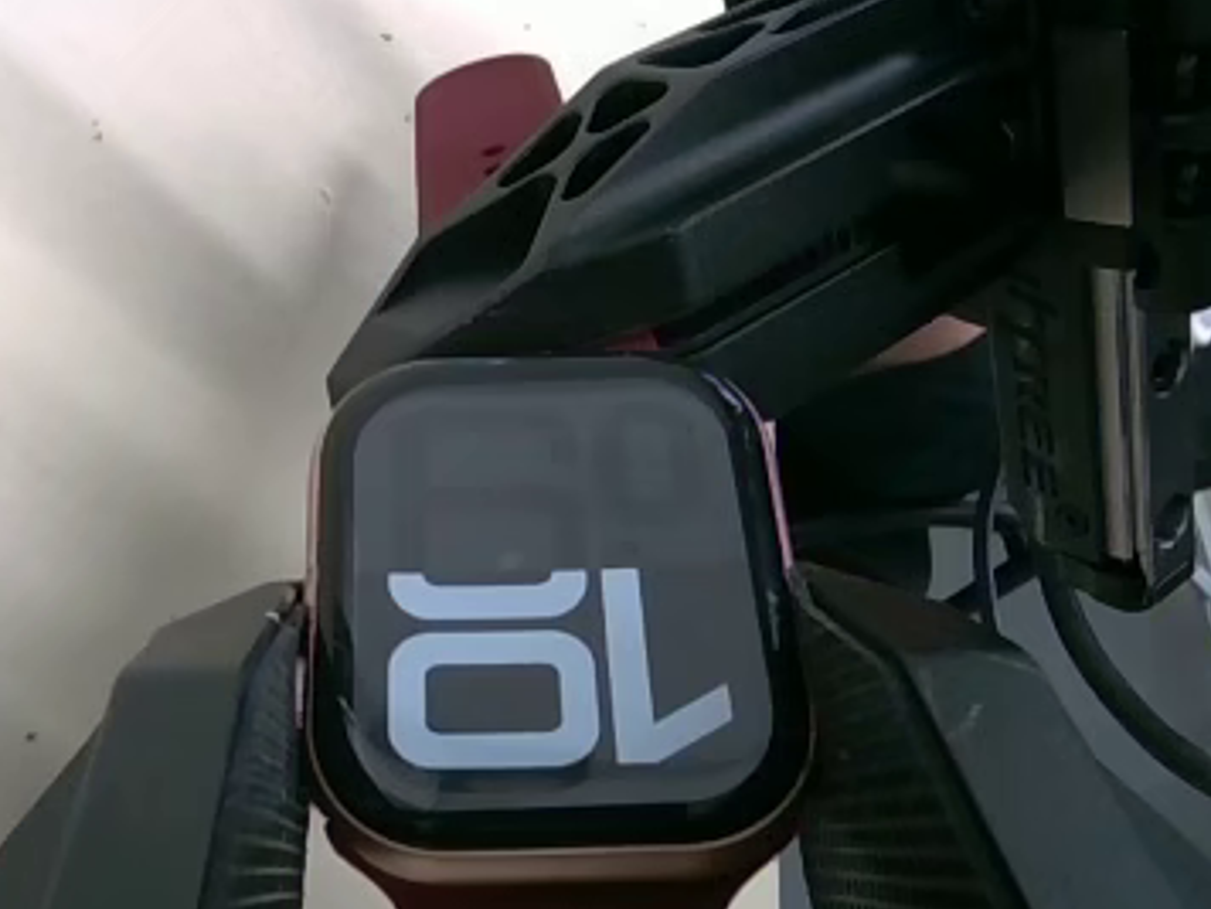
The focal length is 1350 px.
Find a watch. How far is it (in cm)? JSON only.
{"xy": [559, 716], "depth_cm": 8.8}
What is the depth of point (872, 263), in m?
0.12
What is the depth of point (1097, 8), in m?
0.12
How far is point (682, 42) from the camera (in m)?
0.12
